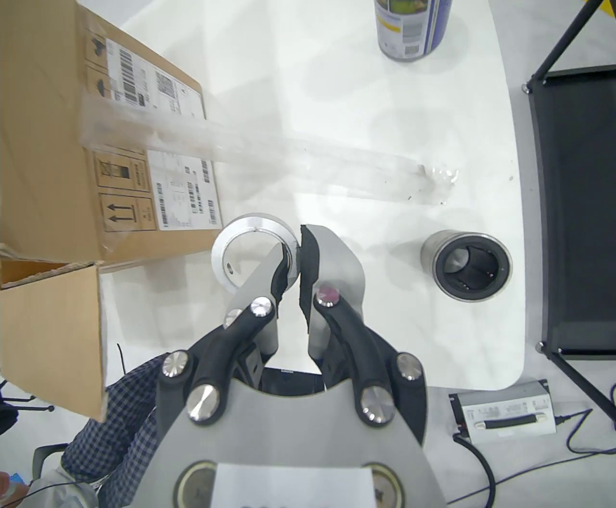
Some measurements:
- the point at (263, 205) or the point at (168, 247) nearer camera: The point at (168, 247)
- more distant of the point at (97, 221) / the point at (407, 251): The point at (407, 251)
- depth to the point at (269, 99): 27.9cm
